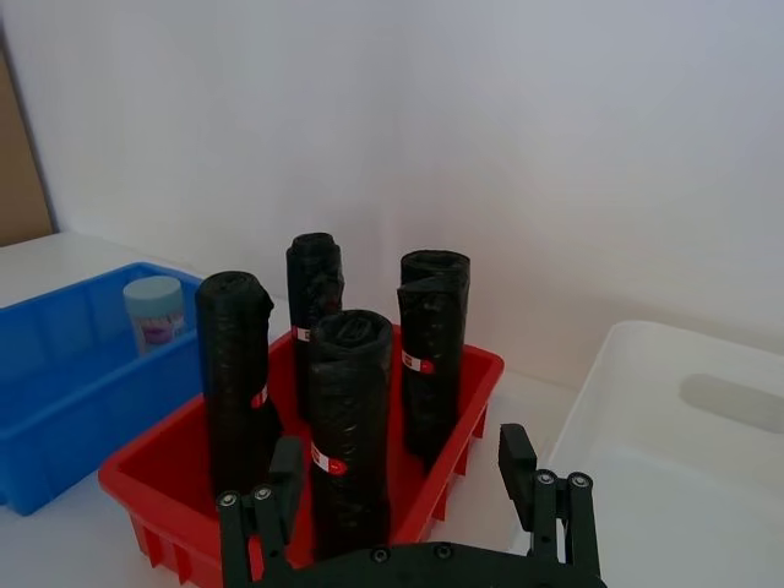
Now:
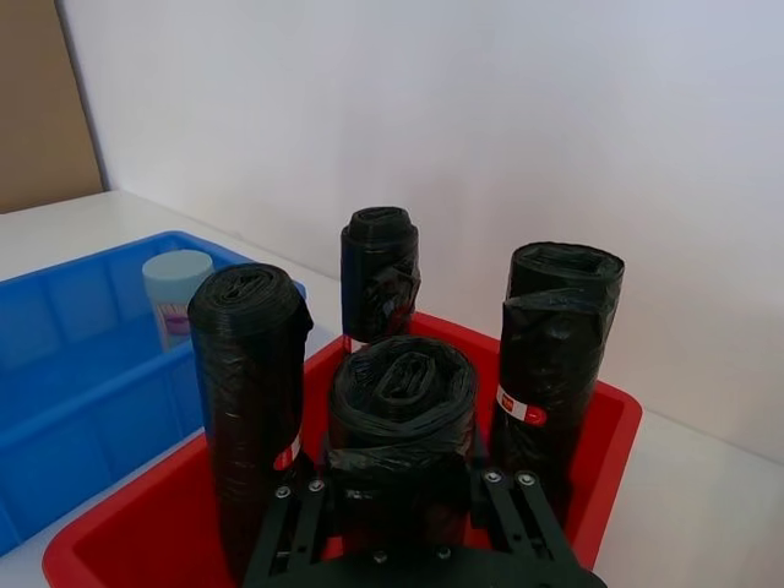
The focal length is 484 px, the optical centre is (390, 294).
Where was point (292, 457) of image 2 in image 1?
[262, 400]
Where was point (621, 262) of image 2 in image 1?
[468, 259]
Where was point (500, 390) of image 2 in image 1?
[403, 353]
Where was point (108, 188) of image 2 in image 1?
[58, 230]
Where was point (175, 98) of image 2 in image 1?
[129, 150]
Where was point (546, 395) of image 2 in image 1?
[431, 350]
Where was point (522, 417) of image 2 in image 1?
[418, 368]
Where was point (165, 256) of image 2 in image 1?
[140, 281]
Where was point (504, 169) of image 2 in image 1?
[405, 202]
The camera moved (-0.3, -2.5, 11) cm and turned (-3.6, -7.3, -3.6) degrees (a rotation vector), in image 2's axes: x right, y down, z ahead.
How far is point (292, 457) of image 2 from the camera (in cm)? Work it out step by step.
Match in image 1: (262, 400)
Lens distortion: small
Without the rotation = (262, 400) rotated by (3.6, 7.3, 3.6) degrees = (322, 360)
Disparity in y = 360 - 457 = -97 px
Pixels from centre = 360 - 294 = 66 px
Depth = (focal length * move down - pixels from centre * move ahead) / disparity = (484 * (-2.5) - 66 * 11) / (-97) = (-1210 - 726) / (-97) = -1936 / (-97) = 20.0 cm
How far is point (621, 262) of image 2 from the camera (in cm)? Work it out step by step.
Match in image 1: (468, 259)
Lens distortion: small
Without the rotation = (468, 259) rotated by (3.6, 7.3, 3.6) degrees = (537, 234)
Disparity in x = 537 - 621 = -84 px
Pixels from centre = 537 - 390 = 147 px
Depth = (focal length * move right - pixels from centre * move ahead) / disparity = (484 * (-0.3) - 147 * 11) / (-84) = (-145.2 - 1617) / (-84) = -1762.2 / (-84) = 21.0 cm
